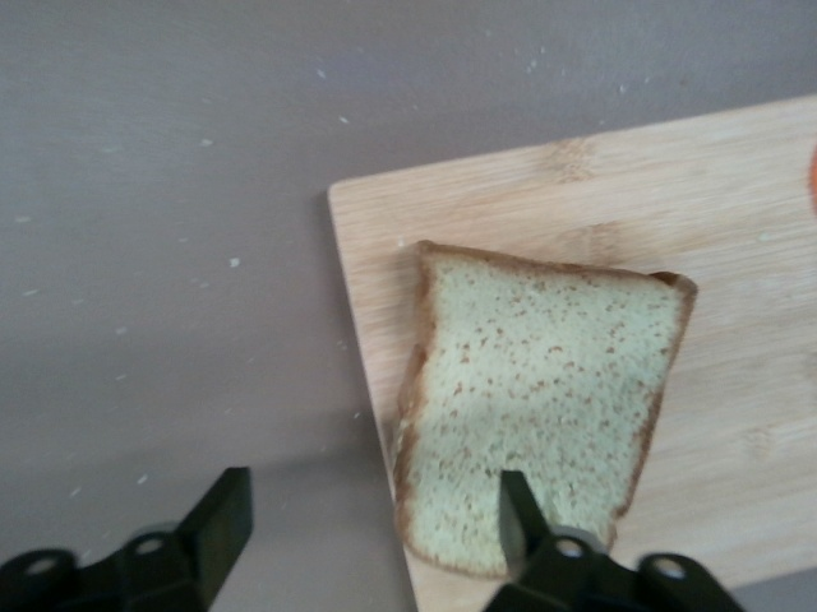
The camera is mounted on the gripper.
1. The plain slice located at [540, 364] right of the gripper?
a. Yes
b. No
a
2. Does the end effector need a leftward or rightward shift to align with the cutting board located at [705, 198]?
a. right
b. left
a
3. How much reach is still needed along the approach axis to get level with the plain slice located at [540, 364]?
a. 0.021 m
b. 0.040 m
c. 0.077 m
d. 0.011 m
b
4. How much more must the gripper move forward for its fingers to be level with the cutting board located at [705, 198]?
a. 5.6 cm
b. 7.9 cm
a
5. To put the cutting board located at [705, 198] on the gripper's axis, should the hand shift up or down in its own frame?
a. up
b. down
a
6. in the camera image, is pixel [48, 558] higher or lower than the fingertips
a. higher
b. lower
b
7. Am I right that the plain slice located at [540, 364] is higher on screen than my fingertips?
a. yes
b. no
a
